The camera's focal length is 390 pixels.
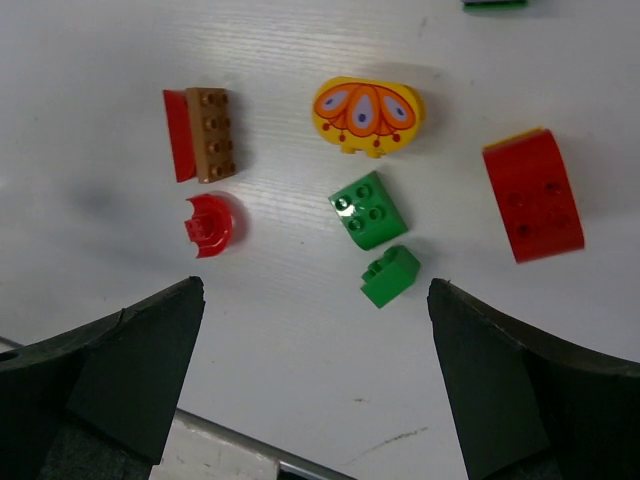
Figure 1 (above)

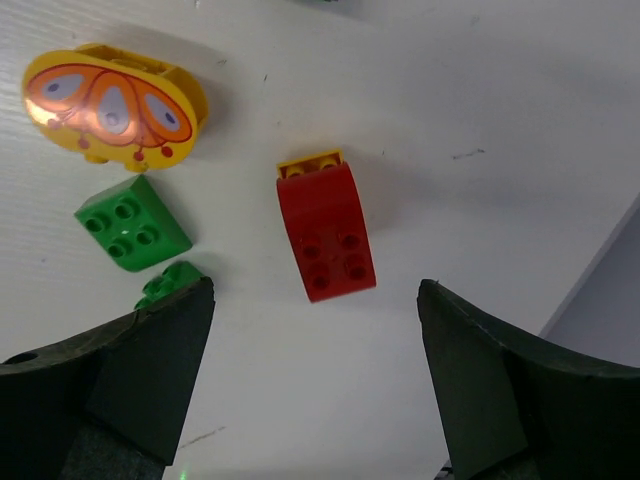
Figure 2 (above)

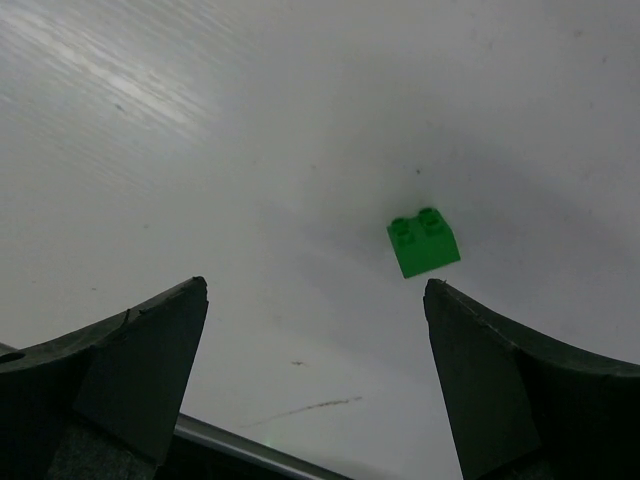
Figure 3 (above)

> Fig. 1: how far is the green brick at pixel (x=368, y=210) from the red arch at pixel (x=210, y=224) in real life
~13.1 cm
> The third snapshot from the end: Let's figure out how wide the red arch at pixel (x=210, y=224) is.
~3.9 cm
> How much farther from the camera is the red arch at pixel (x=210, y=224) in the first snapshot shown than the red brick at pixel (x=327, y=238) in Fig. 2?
14.5 cm
